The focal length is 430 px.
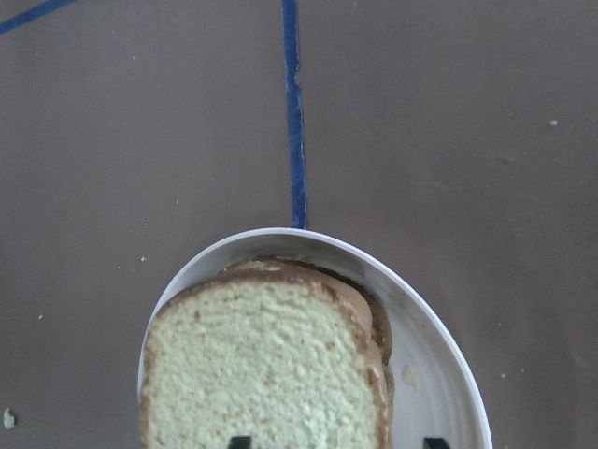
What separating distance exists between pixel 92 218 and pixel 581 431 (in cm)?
33.0

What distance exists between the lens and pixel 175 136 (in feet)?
0.957

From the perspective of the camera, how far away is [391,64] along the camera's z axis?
227 millimetres

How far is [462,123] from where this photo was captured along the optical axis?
0.212 metres

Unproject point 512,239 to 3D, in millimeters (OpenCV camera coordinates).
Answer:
(100, 8, 203)

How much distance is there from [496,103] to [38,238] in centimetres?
35.3

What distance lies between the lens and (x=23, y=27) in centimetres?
36.3

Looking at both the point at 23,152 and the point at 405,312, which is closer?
the point at 405,312

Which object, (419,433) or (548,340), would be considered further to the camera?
(419,433)

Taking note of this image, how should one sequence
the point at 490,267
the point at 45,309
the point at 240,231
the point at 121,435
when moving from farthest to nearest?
the point at 45,309 → the point at 121,435 → the point at 240,231 → the point at 490,267

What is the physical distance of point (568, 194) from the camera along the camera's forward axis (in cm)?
19.3

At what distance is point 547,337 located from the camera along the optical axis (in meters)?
0.198

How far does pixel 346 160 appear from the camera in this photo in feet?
0.783

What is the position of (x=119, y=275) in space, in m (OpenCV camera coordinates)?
(-0.133, 0.038, 0.317)

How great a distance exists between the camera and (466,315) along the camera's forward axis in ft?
0.697

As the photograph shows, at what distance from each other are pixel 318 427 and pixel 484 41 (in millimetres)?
192

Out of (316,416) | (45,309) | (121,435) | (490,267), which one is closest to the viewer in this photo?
(316,416)

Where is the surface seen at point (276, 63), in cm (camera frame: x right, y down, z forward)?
(-1.4, -9.5, 25.7)

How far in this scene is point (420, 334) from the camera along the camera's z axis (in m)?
0.214

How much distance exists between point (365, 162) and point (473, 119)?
0.186 ft

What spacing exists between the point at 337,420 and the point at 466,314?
83 mm

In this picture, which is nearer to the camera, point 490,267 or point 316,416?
point 316,416

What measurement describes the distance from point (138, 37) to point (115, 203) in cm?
11.9
